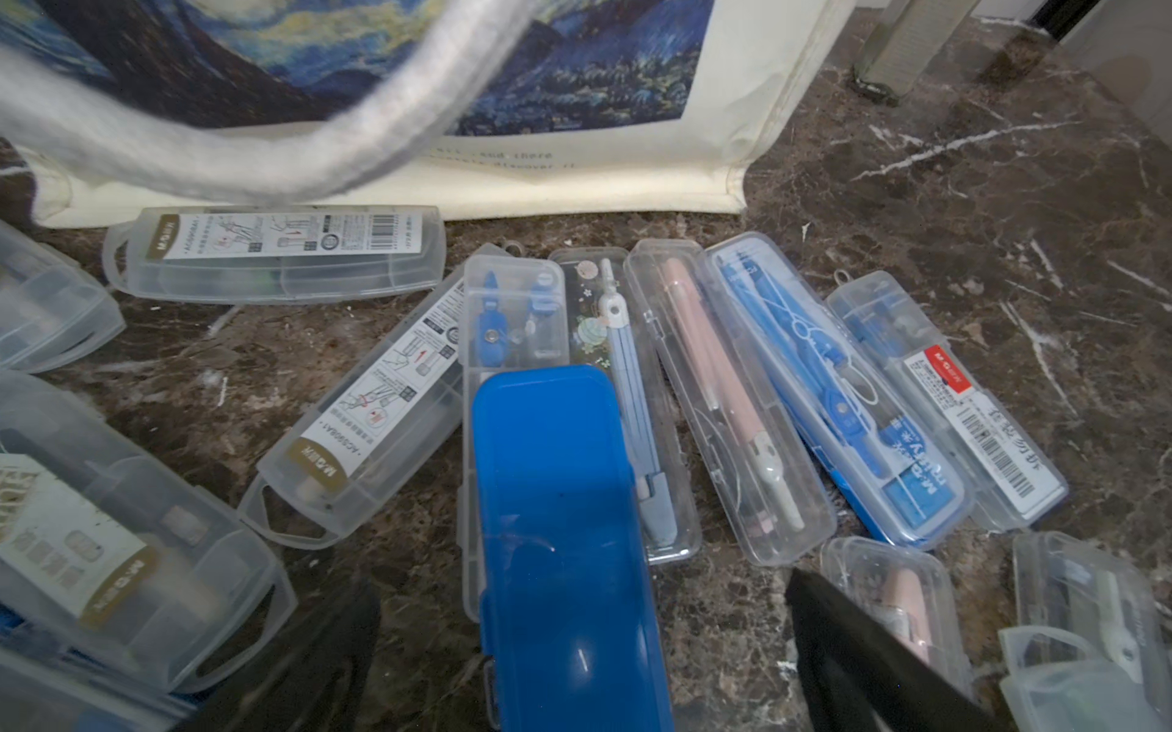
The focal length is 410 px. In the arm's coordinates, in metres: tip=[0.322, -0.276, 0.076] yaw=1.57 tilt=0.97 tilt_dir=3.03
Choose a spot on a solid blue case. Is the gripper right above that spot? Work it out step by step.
Solid blue case: at (558, 538)
Going straight down, the gripper lands at: (564, 597)
Error right in the picture ≈ -0.002 m
Error up in the picture ≈ 0.015 m
Picture right, in the arm's axes = (cos(yaw), sin(yaw)) = (cos(1.57), sin(1.57)) = (0.001, 1.000)
Picture up, in the arm's axes = (-sin(yaw), cos(yaw)) = (-1.000, 0.001)
Move = error right × picture right + error up × picture up = -0.002 × (0.001, 1.000) + 0.015 × (-1.000, 0.001) = (-0.015, -0.002) m
Target = tip + move = (0.322, -0.276) + (-0.015, -0.002) = (0.307, -0.278) m
Length of the move = √((-0.015)² + (-0.002)²) = 0.015 m
Lined up (within 0.02 m)? 0.015 < 0.02, so yes
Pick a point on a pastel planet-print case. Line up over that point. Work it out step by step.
Pastel planet-print case: at (594, 329)
Going straight down, the gripper lands at: (564, 597)
Error right in the picture ≈ 0.015 m
Error up in the picture ≈ 0.101 m
Picture right, in the arm's axes = (cos(yaw), sin(yaw)) = (cos(1.57), sin(1.57)) = (0.001, 1.000)
Picture up, in the arm's axes = (-sin(yaw), cos(yaw)) = (-1.000, 0.001)
Move = error right × picture right + error up × picture up = 0.015 × (0.001, 1.000) + 0.101 × (-1.000, 0.001) = (-0.101, 0.015) m
Target = tip + move = (0.322, -0.276) + (-0.101, 0.015) = (0.221, -0.261) m
Length of the move = √((-0.101)² + 0.015²) = 0.102 m
Already lined up (within 0.02 m)? 0.102 ≥ 0.02, so no
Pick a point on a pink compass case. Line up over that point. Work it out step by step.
Pink compass case: at (729, 406)
Going straight down, the gripper lands at: (564, 597)
Error right in the picture ≈ 0.072 m
Error up in the picture ≈ 0.067 m
Picture right, in the arm's axes = (cos(yaw), sin(yaw)) = (cos(1.57), sin(1.57)) = (0.001, 1.000)
Picture up, in the arm's axes = (-sin(yaw), cos(yaw)) = (-1.000, 0.001)
Move = error right × picture right + error up × picture up = 0.072 × (0.001, 1.000) + 0.067 × (-1.000, 0.001) = (-0.067, 0.072) m
Target = tip + move = (0.322, -0.276) + (-0.067, 0.072) = (0.255, -0.204) m
Length of the move = √((-0.067)² + 0.072²) = 0.098 m
Already lined up (within 0.02 m)? 0.098 ≥ 0.02, so no
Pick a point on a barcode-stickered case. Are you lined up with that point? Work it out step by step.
Barcode-stickered case: at (951, 400)
Going straight down, the gripper lands at: (564, 597)
Error right in the picture ≈ 0.185 m
Error up in the picture ≈ 0.076 m
Picture right, in the arm's axes = (cos(yaw), sin(yaw)) = (cos(1.57), sin(1.57)) = (0.001, 1.000)
Picture up, in the arm's axes = (-sin(yaw), cos(yaw)) = (-1.000, 0.001)
Move = error right × picture right + error up × picture up = 0.185 × (0.001, 1.000) + 0.076 × (-1.000, 0.001) = (-0.076, 0.185) m
Target = tip + move = (0.322, -0.276) + (-0.076, 0.185) = (0.246, -0.091) m
Length of the move = √((-0.076)² + 0.185²) = 0.200 m
Lined up (within 0.02 m)? 0.200 ≥ 0.02, so no
